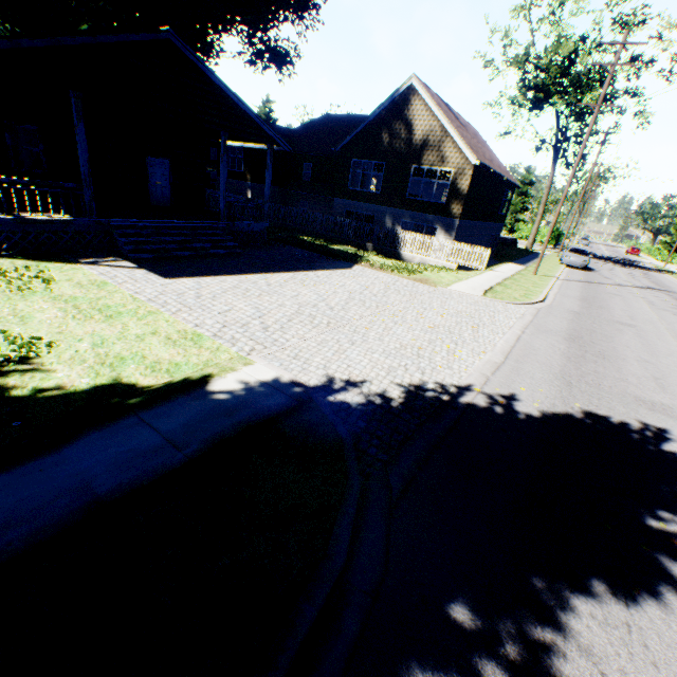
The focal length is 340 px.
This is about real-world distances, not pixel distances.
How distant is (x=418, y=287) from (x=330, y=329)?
6774mm

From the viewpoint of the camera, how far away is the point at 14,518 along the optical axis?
291 cm

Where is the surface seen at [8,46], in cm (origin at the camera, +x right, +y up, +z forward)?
(-768, 682, 789)

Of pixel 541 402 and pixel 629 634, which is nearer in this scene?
pixel 629 634

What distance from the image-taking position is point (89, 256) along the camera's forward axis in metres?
10.7

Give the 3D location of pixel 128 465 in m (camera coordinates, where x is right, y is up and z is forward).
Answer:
(-2.22, -1.35, 3.58)

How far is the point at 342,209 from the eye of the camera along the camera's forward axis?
26984 mm

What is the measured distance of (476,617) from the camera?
111 inches

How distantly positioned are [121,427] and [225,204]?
12641 millimetres

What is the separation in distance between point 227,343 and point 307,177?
4332 cm

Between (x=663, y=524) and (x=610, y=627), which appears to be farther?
(x=663, y=524)

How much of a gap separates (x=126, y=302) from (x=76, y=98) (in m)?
6.59

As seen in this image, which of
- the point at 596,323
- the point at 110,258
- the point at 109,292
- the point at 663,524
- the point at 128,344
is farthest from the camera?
the point at 596,323

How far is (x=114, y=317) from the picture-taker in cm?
702

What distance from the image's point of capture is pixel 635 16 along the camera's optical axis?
26297 mm

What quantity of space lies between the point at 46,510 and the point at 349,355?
4913 millimetres

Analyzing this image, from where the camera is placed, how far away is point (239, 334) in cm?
714

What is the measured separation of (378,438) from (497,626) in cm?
229

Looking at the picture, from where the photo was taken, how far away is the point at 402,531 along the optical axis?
344 cm

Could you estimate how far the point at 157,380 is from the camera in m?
5.22

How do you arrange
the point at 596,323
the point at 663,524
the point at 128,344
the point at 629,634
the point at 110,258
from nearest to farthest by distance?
1. the point at 629,634
2. the point at 663,524
3. the point at 128,344
4. the point at 110,258
5. the point at 596,323

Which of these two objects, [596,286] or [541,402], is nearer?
[541,402]

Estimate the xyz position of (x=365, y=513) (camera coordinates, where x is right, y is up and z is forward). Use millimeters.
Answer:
(285, -1847, 3570)
